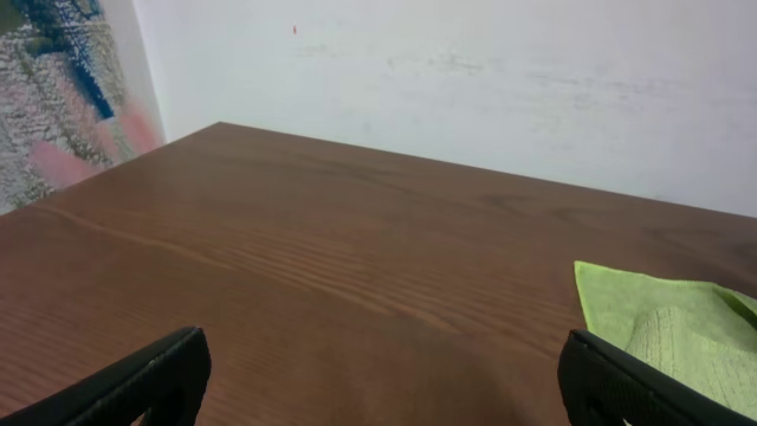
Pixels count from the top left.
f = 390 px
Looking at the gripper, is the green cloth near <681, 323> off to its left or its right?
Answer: right
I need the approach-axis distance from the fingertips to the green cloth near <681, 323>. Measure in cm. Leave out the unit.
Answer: 19.1
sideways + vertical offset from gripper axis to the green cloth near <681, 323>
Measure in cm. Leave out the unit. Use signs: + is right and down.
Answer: 26.8, 16.6
